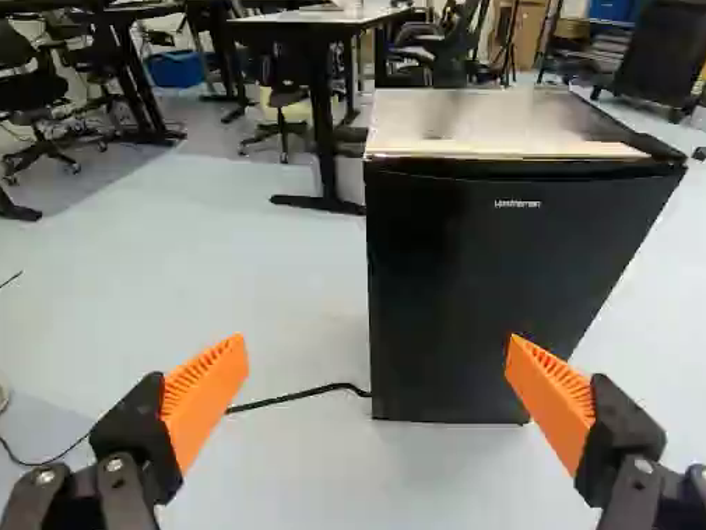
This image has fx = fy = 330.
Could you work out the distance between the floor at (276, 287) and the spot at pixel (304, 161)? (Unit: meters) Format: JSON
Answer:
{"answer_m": 1.348}
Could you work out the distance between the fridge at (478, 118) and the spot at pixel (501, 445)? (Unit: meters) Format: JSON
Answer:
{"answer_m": 0.791}
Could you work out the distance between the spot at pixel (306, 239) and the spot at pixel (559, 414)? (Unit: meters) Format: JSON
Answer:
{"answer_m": 1.572}
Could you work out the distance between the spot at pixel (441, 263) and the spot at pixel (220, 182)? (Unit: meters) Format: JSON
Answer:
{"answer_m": 1.962}
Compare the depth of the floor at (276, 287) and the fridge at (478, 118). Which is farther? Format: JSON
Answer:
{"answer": "floor"}
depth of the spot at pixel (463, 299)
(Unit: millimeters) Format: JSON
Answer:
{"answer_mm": 625}
